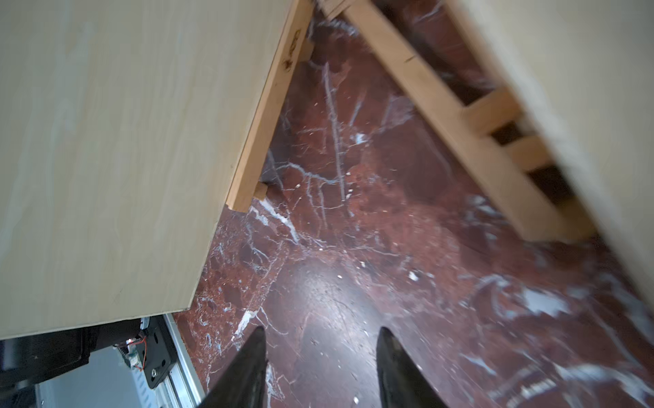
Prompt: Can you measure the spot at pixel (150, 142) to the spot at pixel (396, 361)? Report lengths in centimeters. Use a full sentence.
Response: A straight line from the spot at pixel (150, 142) to the spot at pixel (396, 361) would be 20.0 cm long.

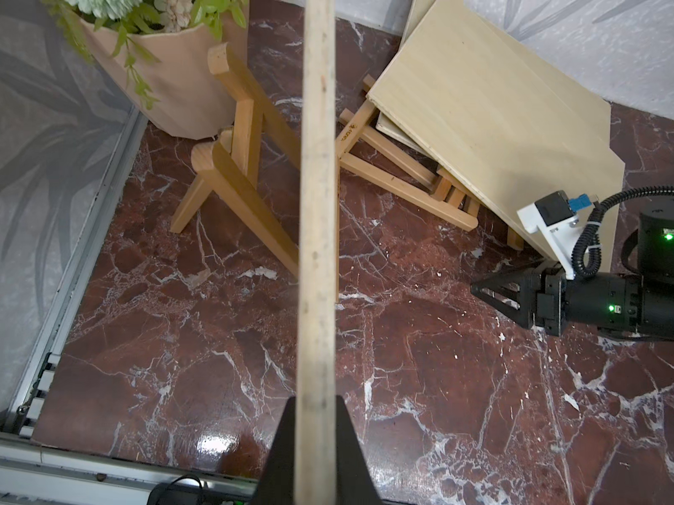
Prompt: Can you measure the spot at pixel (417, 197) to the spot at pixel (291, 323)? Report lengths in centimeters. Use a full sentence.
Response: A straight line from the spot at pixel (417, 197) to the spot at pixel (291, 323) would be 25.9 cm long.

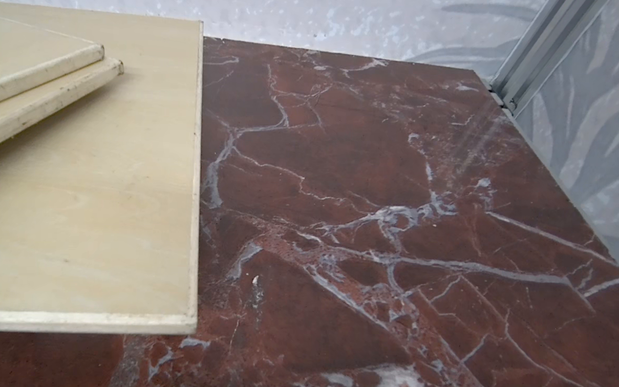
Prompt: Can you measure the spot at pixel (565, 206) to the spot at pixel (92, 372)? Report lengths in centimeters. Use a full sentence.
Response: A straight line from the spot at pixel (565, 206) to the spot at pixel (92, 372) would be 34.7 cm long.

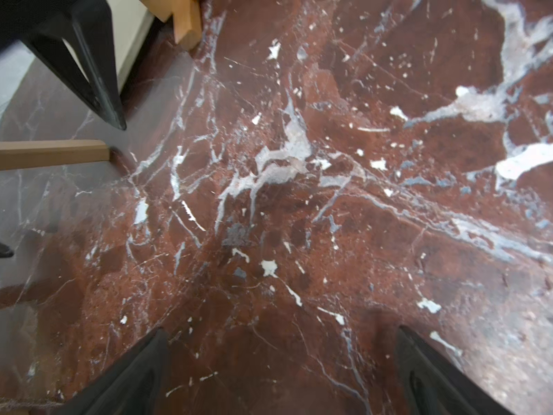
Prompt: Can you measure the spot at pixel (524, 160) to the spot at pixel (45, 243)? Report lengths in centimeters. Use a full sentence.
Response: A straight line from the spot at pixel (524, 160) to the spot at pixel (45, 243) would be 38.1 cm long.

